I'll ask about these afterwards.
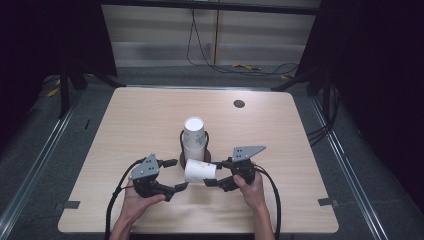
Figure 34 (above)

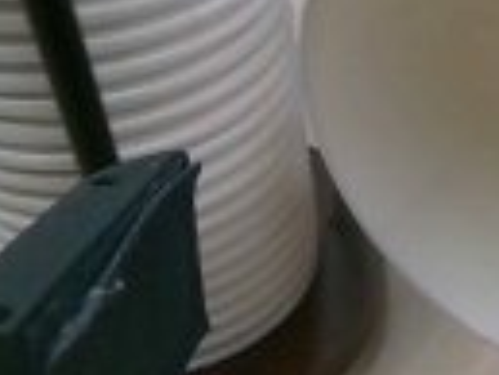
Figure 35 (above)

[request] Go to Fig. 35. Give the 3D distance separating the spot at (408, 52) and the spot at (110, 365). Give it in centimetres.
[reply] Just about 7.4 centimetres.
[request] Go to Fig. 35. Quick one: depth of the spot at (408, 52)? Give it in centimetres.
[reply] 13.3 centimetres or so.
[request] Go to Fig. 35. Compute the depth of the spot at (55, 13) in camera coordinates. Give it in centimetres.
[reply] It's roughly 12.2 centimetres from the lens.
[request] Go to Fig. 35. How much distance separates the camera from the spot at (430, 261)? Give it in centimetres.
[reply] Roughly 14.1 centimetres.
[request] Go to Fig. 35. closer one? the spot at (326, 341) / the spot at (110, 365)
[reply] It looks like the spot at (110, 365) is nearer.
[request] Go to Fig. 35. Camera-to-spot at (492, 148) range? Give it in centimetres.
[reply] 14.1 centimetres or so.
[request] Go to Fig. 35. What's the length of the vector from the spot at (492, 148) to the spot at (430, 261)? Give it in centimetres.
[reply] Just about 2.2 centimetres.
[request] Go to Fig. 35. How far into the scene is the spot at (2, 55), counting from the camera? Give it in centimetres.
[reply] Roughly 14.1 centimetres from the viewpoint.
